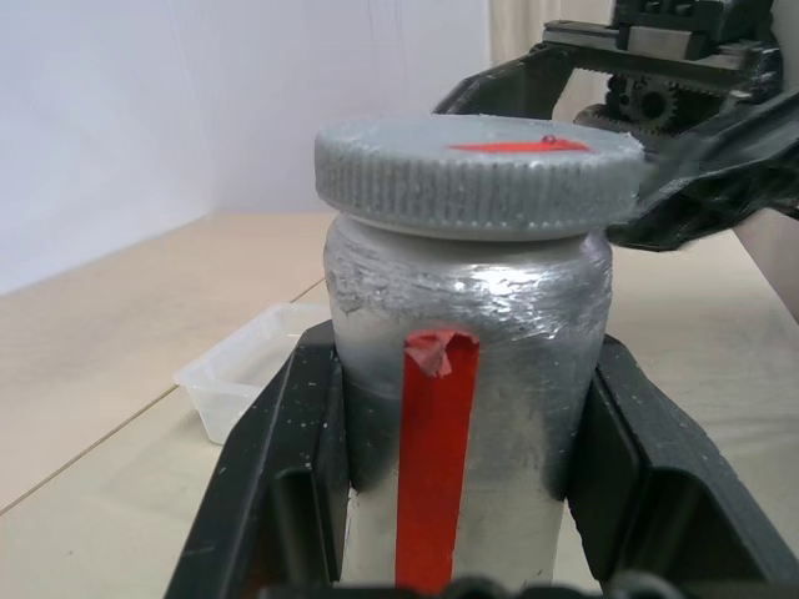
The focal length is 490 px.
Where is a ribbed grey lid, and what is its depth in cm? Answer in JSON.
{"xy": [437, 175], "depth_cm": 5.6}
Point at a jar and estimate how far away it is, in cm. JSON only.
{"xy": [467, 230], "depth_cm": 5.8}
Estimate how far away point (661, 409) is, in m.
0.067
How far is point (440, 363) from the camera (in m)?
0.061
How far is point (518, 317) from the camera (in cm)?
6.1
